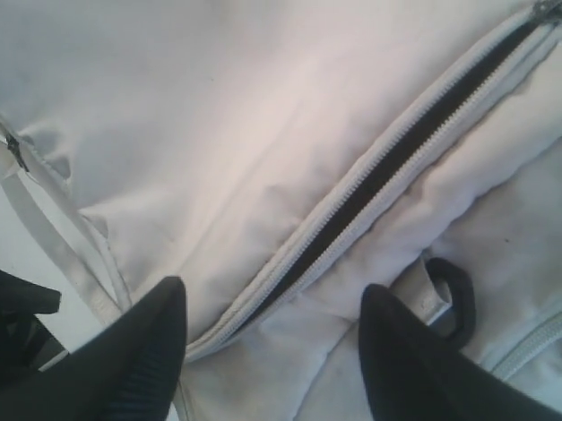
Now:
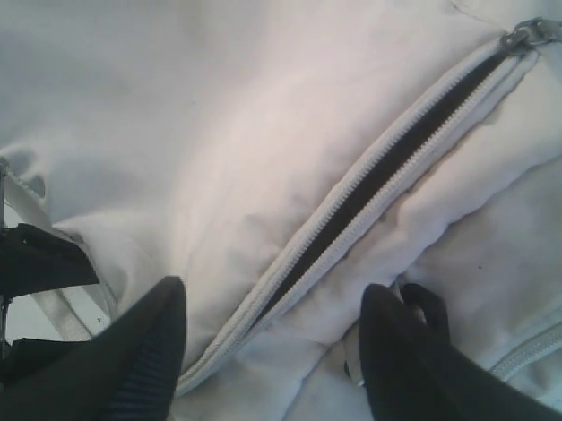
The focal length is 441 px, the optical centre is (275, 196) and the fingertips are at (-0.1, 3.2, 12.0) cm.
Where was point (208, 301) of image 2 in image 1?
[224, 270]
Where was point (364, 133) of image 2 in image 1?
[393, 102]
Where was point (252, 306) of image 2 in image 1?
[270, 275]
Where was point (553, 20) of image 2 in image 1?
out of view
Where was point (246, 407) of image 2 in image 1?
[269, 377]
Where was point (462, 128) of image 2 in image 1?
[491, 99]
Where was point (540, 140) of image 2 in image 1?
out of view
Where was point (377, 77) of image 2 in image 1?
[405, 47]
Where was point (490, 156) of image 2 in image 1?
[520, 126]
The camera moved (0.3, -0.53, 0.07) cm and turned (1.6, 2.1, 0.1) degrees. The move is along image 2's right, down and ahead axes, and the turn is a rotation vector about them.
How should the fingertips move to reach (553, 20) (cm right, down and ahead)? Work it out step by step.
Same point in image 1: out of view, so can't triangulate
Depth ≈ 15.2 cm
Right of the camera = (x - centre x) * depth / focal length = (553 - 275) * 15.2 / 441 = 9.6 cm
Down from the camera = (y - centre y) * depth / focal length = (20 - 196) * 15.2 / 441 = -6.1 cm
From the fingertips = (right, down, depth) - fingertips = (9.6, -6.1, 15.2) - (-0.1, 3.2, 12.0) = (9.7, -9.3, 3.2) cm
Between the fingers? no
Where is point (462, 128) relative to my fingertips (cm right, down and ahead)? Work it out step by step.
Same point in image 1: (491, 99)
Lens distortion: small
Without the rotation = (491, 99) rotated by (-1.6, -2.1, -0.1) degrees = (470, 113)
Shift in y = 113 - 128 = -15 px
Pixels from centre = 113 - 196 = -83 px
Depth = (focal length * move down - pixels from centre * move ahead) / shift = (441 * (-0.53) - (-83) * 0.07) / (-15) = (-233.73 - (-5.81)) / (-15) = -227.92 / (-15) = 15.2 cm
Right of the camera = (x - centre x) * depth / focal length = (462 - 275) * 15.2 / 441 = 6.4 cm
Down from the camera = (y - centre y) * depth / focal length = (128 - 196) * 15.2 / 441 = -2.3 cm
From the fingertips = (right, down, depth) - fingertips = (6.4, -2.3, 15.2) - (-0.1, 3.2, 12.0) = (6.5, -5.5, 3.2) cm
Between the fingers? no
